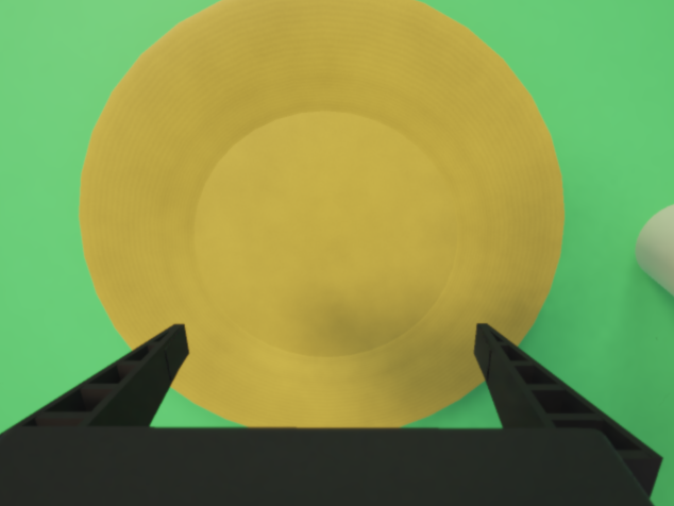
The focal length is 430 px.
Work out how far point <333, 163> is from the camera's viewpoint. Reply in plain English.
Answer: Estimated at 22.7 centimetres.
Say whether point <113, 330> sits closer to the lens than point <444, 181> does.
Answer: no
For this image, determine the depth of the plate near <322, 205>. Reply in plain English.
Answer: Maybe 23.6 centimetres.
Quick one: depth of point <654, 178>? Reply in plain English.
Answer: I'd say 23.4 centimetres.
